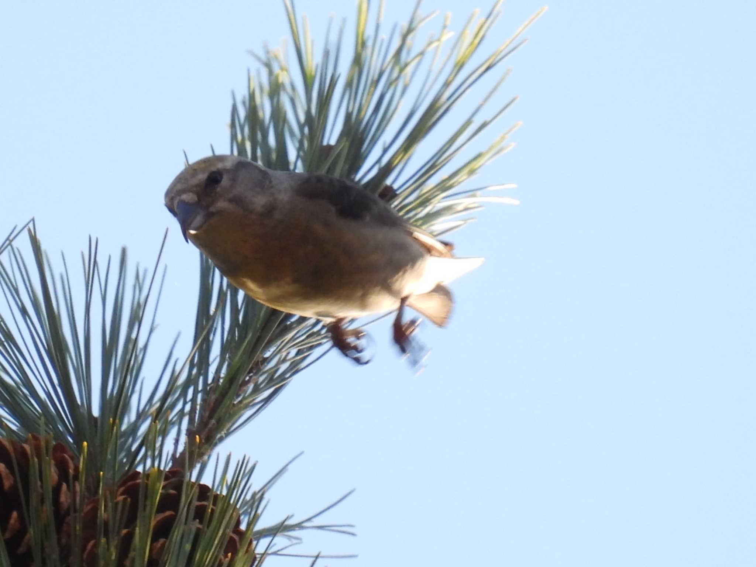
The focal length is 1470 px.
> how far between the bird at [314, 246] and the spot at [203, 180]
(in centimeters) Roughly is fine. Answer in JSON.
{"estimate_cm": 5}
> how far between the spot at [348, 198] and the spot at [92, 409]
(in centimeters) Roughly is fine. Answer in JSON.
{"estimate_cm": 15}
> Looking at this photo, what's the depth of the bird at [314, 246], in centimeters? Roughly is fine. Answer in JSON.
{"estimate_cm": 60}
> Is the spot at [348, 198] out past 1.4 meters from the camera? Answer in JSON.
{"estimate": false}
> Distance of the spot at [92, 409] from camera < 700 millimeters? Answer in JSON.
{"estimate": true}
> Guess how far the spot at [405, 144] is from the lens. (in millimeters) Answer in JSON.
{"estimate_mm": 588}
